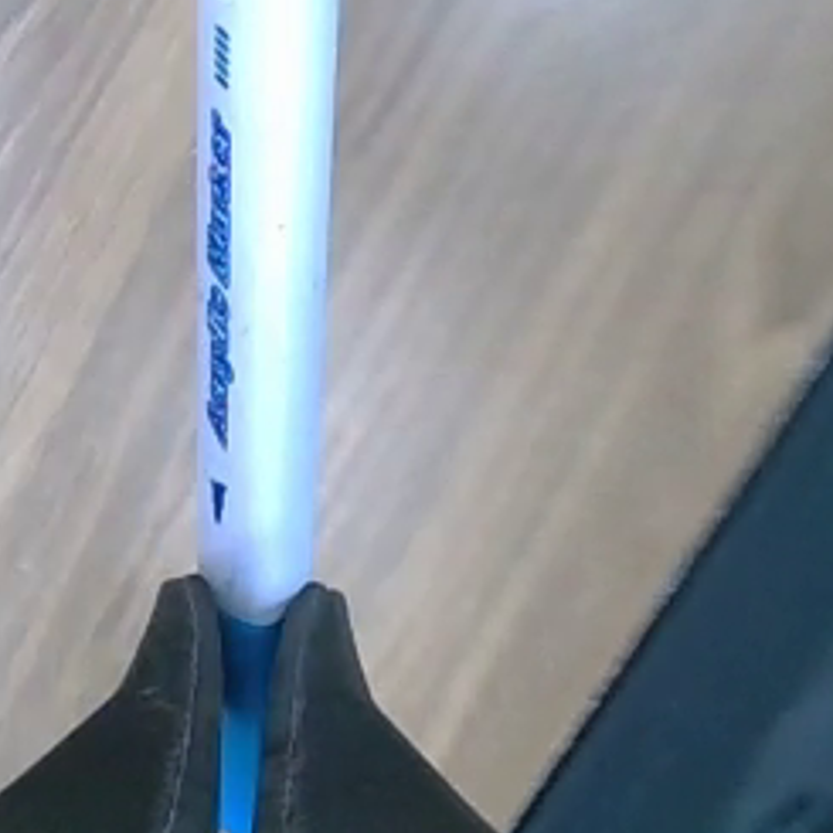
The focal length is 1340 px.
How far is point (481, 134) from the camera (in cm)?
26.3
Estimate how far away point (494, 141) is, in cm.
26.3
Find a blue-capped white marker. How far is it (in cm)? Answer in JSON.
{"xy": [263, 124], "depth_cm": 11.9}
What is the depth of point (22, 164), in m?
0.251
